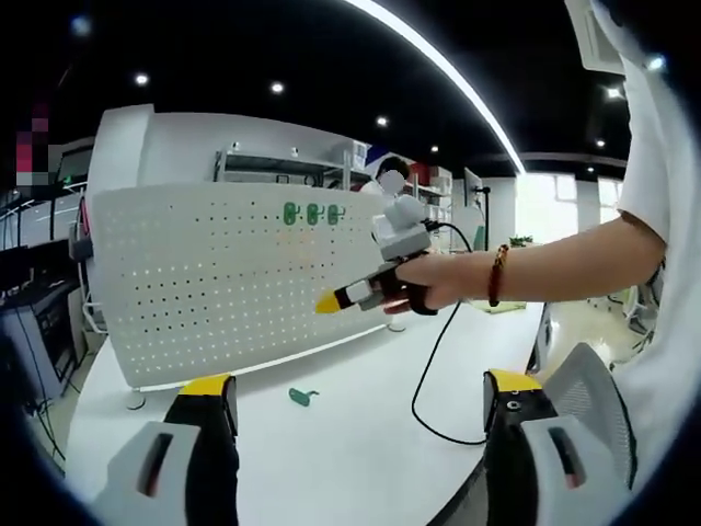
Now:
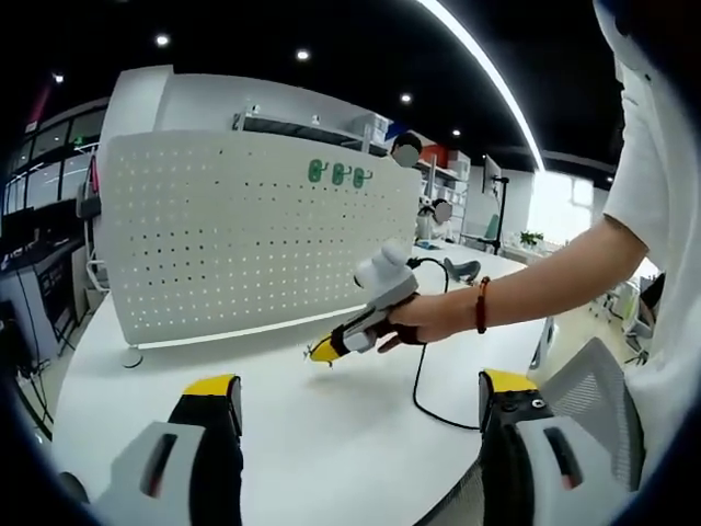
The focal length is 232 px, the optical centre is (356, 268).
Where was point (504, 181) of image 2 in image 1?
[485, 191]
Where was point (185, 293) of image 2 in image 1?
[180, 338]
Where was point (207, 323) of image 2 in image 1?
[204, 366]
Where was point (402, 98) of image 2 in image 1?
[378, 121]
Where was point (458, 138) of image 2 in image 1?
[436, 154]
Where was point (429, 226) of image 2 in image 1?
hidden
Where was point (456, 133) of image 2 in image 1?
[434, 149]
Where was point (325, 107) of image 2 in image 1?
[303, 138]
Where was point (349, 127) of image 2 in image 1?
[329, 156]
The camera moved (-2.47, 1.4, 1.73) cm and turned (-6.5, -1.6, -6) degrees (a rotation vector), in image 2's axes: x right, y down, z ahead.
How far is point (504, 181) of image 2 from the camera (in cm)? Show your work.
Same point in image 1: (485, 191)
Lens distortion: too large to triangulate
Estimated depth ≈ 174.3 cm
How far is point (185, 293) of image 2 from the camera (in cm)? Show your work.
Same point in image 1: (180, 338)
Lens distortion: too large to triangulate
Estimated depth ≈ 31.8 cm
